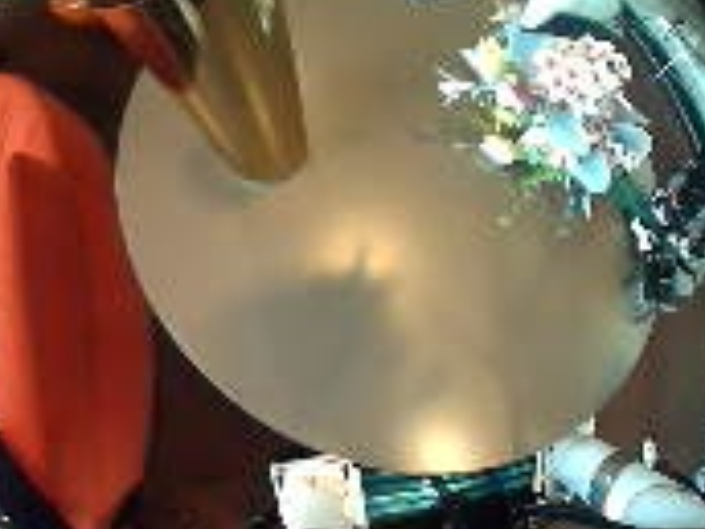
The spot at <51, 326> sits 499 mm from the camera.
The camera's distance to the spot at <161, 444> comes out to 914 mm.
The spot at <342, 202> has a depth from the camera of 387 mm.
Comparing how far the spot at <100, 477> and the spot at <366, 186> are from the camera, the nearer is the spot at <366, 186>.
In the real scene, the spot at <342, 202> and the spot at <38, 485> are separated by 928 mm, point to point.
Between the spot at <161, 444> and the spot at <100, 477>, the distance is 372 mm.
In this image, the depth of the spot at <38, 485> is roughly 350 mm.
